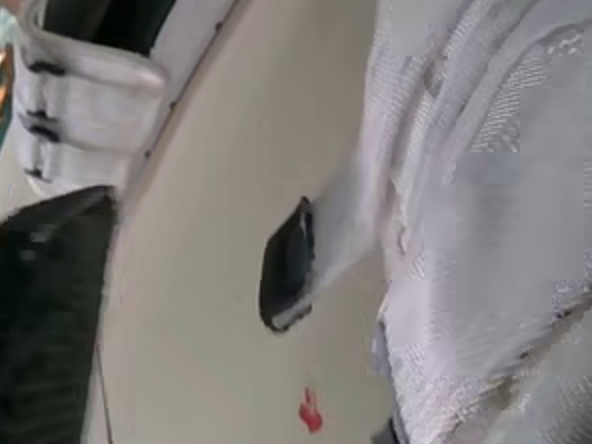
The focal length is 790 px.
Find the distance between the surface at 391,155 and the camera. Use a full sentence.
The estimated depth of the surface at 391,155 from the camera is 10.9 centimeters.
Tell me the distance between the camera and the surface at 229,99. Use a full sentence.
The depth of the surface at 229,99 is 32.8 centimeters.
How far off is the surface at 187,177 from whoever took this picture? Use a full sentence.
Looking through the camera, the surface at 187,177 is about 34.8 centimeters away.
